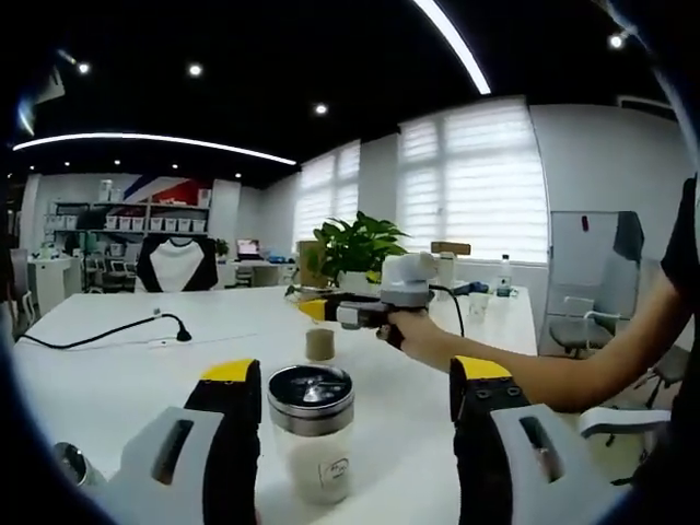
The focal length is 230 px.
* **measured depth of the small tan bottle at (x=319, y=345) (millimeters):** 377
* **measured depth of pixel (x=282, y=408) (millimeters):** 99
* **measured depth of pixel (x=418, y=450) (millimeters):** 173
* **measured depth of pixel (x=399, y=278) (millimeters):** 292
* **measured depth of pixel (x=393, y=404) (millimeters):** 265
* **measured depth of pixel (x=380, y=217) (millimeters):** 2844
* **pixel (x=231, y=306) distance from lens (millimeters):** 697
